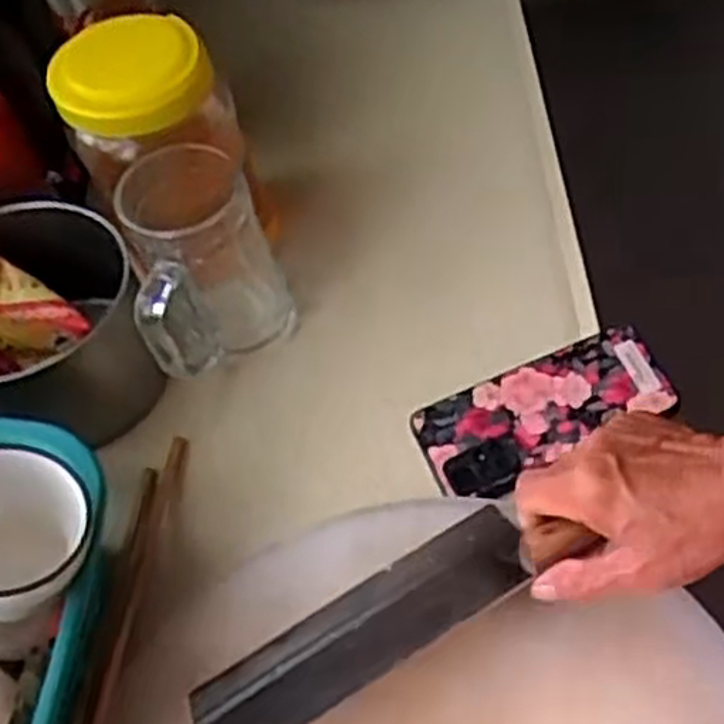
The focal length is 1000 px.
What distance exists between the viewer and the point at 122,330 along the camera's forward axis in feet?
2.203

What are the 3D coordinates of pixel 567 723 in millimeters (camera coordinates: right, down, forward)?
(109, 193, 511)

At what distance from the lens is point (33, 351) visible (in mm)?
672

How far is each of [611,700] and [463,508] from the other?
0.144m

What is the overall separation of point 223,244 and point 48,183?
0.671ft

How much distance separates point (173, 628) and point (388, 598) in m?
0.127

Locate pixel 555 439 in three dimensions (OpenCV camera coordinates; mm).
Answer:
(126, 50, 629)

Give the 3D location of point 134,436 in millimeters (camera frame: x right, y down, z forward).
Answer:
(-142, 50, 678)

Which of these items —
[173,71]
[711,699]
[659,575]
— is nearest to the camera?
[659,575]

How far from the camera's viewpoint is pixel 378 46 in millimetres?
1016

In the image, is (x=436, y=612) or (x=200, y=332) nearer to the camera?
(x=436, y=612)

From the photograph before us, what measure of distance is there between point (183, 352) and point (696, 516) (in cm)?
37.5

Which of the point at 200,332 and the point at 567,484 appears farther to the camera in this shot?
the point at 200,332

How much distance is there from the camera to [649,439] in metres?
0.465

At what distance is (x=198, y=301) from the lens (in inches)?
27.22

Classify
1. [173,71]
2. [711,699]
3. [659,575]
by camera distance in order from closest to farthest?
[659,575] → [711,699] → [173,71]

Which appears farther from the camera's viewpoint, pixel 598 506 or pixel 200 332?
pixel 200 332

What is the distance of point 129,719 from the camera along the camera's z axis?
0.559 meters

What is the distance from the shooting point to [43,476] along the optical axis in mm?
538

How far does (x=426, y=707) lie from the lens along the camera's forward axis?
0.526m

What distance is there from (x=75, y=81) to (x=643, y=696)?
0.496 meters

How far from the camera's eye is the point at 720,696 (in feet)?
1.632

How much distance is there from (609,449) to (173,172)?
0.353m
